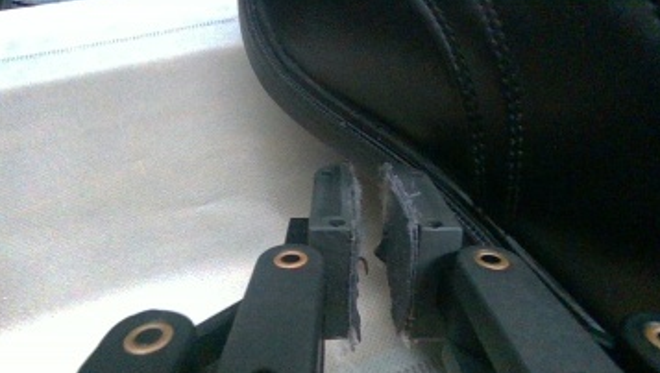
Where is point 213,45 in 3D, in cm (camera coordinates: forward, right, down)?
(23.1, -6.7, -8.2)

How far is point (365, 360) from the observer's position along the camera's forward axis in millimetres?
127

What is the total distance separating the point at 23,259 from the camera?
149 mm

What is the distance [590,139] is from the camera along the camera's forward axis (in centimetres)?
8.6

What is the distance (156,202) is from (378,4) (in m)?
0.115

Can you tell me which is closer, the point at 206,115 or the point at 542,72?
the point at 542,72

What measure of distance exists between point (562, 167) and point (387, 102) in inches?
1.84

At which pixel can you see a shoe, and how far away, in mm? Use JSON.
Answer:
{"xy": [513, 93], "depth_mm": 89}

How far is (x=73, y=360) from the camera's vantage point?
128mm

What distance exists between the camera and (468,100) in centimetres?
9.3

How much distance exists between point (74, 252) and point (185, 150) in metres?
0.060

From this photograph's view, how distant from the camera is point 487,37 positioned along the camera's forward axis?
88 millimetres

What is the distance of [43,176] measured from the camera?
173mm

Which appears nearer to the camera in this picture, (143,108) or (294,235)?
(294,235)

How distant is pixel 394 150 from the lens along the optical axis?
0.111 meters

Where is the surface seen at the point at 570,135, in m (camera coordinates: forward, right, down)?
(0.087, 0.053, -0.011)

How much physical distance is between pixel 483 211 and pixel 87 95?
0.202 m

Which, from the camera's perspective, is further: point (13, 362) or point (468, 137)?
point (13, 362)
